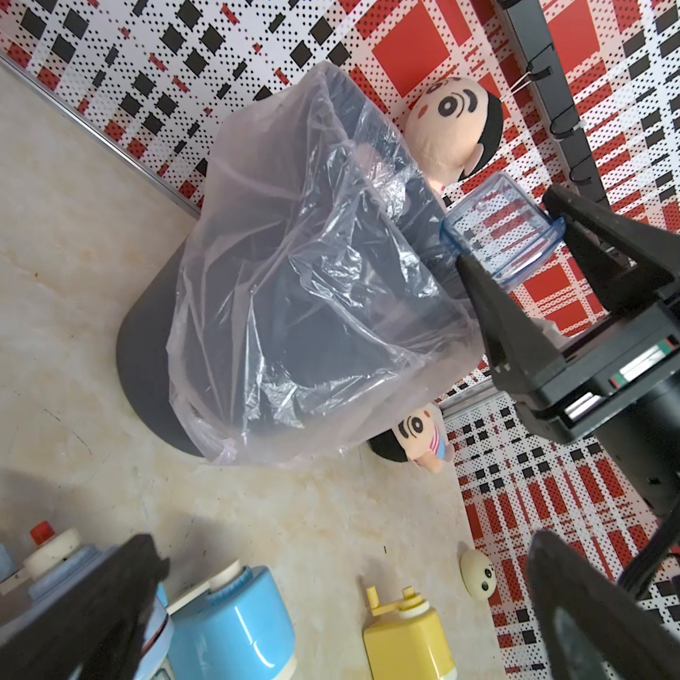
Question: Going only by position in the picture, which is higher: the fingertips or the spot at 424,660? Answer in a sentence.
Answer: In the picture, the fingertips appear higher than the spot at 424,660.

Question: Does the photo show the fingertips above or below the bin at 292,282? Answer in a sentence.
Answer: In the photo, the fingertips are below the bin at 292,282.

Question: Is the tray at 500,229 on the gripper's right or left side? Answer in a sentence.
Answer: For the tray at 500,229, it's right.

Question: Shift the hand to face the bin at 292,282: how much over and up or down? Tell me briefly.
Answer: About 2.5 centimeters to the left and 2.2 centimeters up.

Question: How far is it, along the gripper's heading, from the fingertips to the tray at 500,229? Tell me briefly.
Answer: 16.2 centimeters in the pointing direction.

